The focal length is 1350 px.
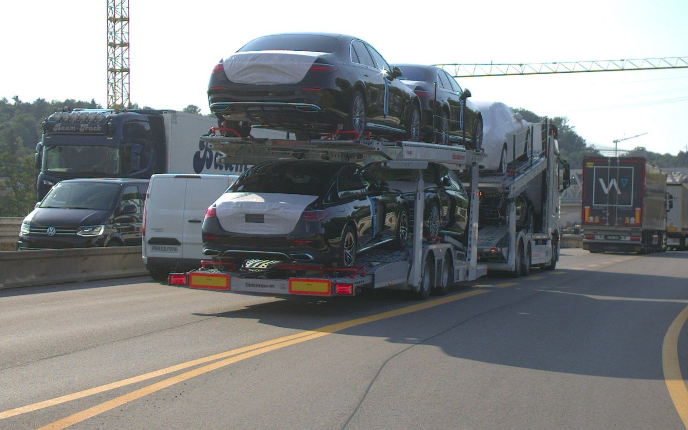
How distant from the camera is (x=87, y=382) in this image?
10.8 meters

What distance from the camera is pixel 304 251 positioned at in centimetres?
1878

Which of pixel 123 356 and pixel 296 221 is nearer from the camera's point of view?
pixel 123 356

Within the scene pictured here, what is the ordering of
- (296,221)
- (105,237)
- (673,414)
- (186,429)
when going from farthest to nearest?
(105,237) → (296,221) → (673,414) → (186,429)

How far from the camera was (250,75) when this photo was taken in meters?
17.1

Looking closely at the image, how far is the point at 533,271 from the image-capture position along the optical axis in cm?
3003

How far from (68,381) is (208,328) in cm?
431

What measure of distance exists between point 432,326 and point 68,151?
69.0 feet

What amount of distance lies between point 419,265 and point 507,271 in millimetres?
9224

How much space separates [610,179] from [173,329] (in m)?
42.8

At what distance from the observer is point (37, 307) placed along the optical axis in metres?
17.9

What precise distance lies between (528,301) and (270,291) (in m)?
5.76

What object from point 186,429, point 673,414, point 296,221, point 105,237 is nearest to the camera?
point 186,429

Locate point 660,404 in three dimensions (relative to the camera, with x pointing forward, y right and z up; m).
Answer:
(10.27, 2.41, -1.43)

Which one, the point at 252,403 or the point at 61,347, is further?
the point at 61,347

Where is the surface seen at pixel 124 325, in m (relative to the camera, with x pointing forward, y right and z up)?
(15.59, -2.54, -1.27)

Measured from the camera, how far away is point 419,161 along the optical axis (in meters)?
19.4

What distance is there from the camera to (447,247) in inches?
843

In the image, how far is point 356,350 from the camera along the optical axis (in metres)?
13.5

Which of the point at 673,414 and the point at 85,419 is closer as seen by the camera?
the point at 85,419

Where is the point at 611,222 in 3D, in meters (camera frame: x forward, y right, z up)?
(55.66, 11.04, -0.31)

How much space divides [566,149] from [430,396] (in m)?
23.9

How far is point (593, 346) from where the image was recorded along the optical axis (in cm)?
1441
